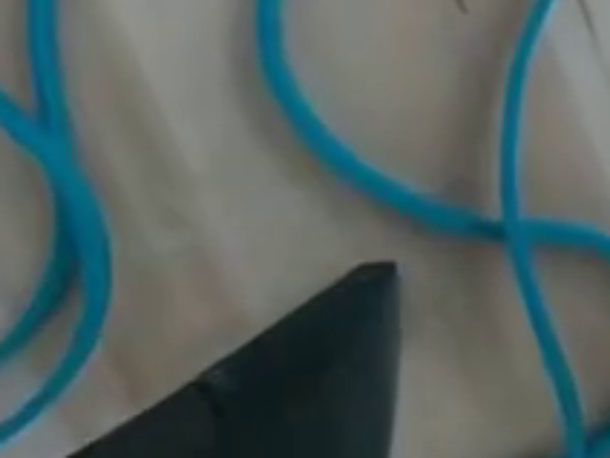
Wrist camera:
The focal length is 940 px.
please estimate depth for point x=222, y=324
I need it in centimeters. Answer in a sentence.
=> From the lens, point x=222, y=324 is about 11 centimeters away.
Could you tell me how far apart point x=317, y=424 and point x=303, y=292 really are in centimeters? Answer in a sentence.
=> As the crow flies, point x=317, y=424 to point x=303, y=292 is 3 centimeters.
What's the depth to point x=99, y=231 in centimeters? Answer in a sentence.
=> In camera coordinates, point x=99, y=231 has a depth of 11 centimeters.
Camera-to-point x=565, y=84 range in centimeters? Answer in a sentence.
=> Seen from the camera, point x=565, y=84 lies at a depth of 9 centimeters.
closer one? point x=317, y=424 / point x=257, y=24
Answer in a sentence.
=> From the camera's viewpoint, the closer of point x=317, y=424 and point x=257, y=24 is point x=317, y=424.
